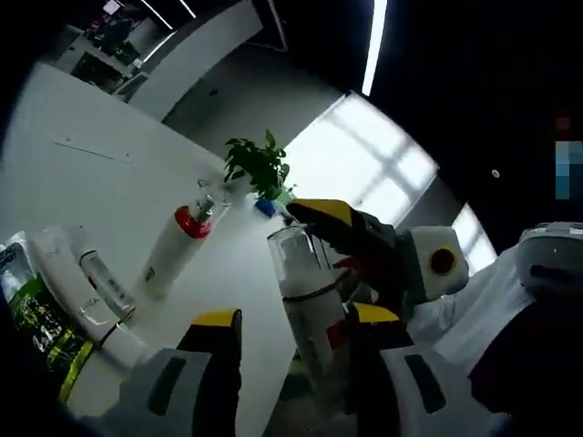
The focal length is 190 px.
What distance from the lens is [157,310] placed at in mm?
177

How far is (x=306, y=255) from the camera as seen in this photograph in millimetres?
110

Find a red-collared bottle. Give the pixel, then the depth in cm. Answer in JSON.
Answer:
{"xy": [173, 246], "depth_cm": 17.6}

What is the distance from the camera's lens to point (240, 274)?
0.424 metres

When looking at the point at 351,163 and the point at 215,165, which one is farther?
the point at 351,163

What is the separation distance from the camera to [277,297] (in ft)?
1.520

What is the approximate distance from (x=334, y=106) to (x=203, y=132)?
2108 millimetres

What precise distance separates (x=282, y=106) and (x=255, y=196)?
193.1 cm

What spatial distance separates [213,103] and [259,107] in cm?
89.5

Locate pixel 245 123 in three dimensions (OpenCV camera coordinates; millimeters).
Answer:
(-747, -1434, 2590)

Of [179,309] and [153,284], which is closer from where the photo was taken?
[153,284]

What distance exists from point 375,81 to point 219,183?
2.684 m

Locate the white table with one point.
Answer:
(108, 182)

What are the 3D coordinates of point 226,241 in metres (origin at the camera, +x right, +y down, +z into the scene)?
(-0.186, 0.063, 0.498)

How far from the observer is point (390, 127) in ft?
7.691

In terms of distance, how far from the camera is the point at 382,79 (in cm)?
199.3

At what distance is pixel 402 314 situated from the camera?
0.148m

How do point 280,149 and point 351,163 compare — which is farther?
point 351,163

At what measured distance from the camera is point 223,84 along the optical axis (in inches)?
104.56
